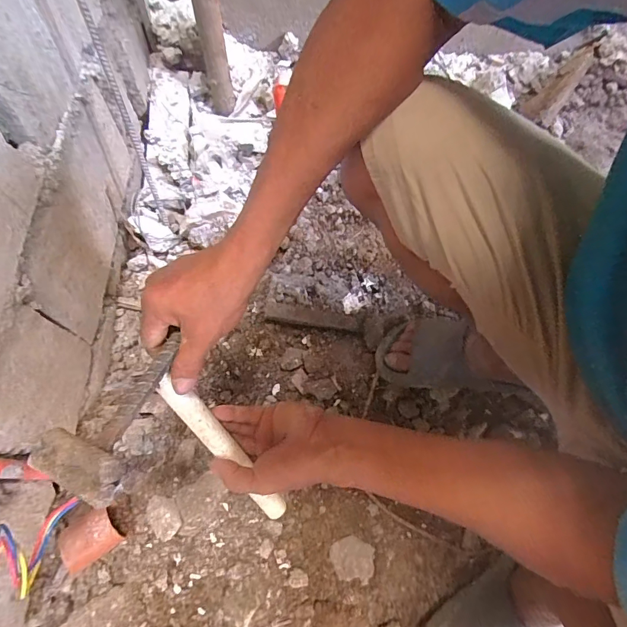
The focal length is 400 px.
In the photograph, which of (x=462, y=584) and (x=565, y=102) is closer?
(x=462, y=584)

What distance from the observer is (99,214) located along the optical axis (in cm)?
67.8

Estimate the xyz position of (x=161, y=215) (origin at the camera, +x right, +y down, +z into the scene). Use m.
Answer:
(-0.316, -0.204, 0.828)

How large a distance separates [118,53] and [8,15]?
0.337m

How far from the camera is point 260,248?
0.334 metres

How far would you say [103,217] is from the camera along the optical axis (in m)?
0.695

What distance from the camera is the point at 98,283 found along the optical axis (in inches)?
27.12

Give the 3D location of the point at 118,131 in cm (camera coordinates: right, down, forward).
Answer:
(-37.5, -35.0, 76.9)

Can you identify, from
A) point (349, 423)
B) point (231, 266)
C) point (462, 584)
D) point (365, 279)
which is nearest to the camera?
point (231, 266)

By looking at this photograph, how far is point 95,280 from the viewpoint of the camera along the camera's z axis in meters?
0.675

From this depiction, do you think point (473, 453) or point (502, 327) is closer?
point (473, 453)

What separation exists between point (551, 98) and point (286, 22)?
2.104 feet

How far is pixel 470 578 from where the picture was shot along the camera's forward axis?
1.847 ft

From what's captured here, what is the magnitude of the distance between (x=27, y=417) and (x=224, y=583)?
33.6 cm

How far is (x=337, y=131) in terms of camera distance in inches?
11.87

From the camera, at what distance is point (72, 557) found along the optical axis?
1.665 ft

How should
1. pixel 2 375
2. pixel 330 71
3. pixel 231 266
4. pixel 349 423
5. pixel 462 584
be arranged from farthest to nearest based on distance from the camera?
pixel 462 584
pixel 2 375
pixel 349 423
pixel 231 266
pixel 330 71

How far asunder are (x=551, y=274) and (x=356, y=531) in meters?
0.450

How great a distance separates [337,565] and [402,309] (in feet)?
1.380

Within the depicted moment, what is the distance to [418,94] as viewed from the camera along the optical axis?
30.8 centimetres

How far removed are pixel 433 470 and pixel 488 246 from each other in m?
0.197

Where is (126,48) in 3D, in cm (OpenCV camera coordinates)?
(-37.6, -53.2, 80.2)

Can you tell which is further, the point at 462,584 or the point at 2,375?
the point at 462,584
